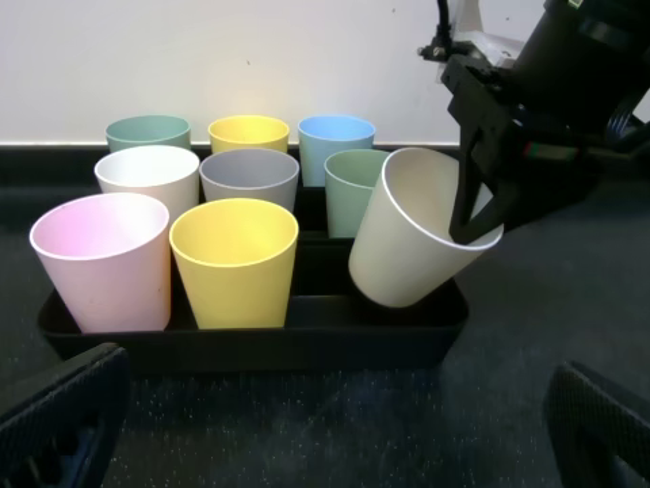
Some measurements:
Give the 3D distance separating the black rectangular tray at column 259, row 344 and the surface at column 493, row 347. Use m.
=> 0.165 metres
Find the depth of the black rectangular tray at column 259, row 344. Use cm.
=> 26.3 centimetres
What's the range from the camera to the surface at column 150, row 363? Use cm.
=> 26.2 centimetres
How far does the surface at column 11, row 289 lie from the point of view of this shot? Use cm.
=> 33.4 centimetres
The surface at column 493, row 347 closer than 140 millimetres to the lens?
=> no
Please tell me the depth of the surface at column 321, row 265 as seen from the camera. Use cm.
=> 33.3 centimetres
